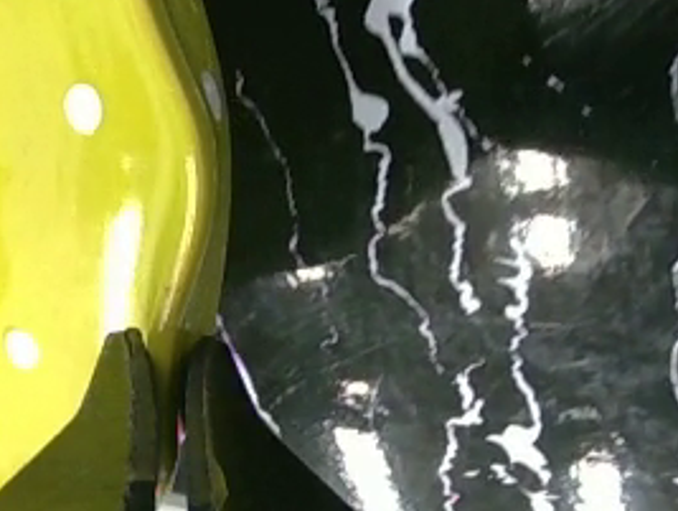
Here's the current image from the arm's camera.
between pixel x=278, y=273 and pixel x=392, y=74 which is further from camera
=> pixel x=278, y=273
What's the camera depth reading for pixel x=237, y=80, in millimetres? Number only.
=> 185
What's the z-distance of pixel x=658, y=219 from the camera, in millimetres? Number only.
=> 159
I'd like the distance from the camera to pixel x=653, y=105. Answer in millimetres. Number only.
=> 150
